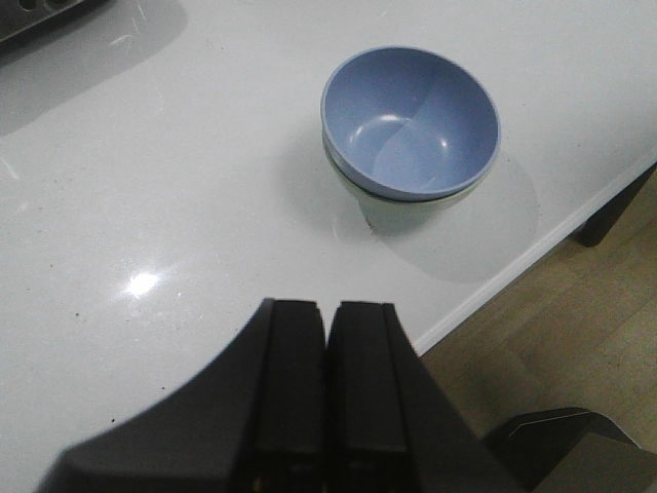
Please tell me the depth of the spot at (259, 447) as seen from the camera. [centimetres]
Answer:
7 centimetres
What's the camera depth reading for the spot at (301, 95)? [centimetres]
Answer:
48 centimetres
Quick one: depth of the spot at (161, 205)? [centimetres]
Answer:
42 centimetres
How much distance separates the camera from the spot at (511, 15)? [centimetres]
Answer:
51 centimetres
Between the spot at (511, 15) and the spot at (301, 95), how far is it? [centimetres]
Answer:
23 centimetres
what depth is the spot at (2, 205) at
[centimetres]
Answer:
43 centimetres
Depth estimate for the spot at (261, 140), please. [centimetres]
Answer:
45 centimetres
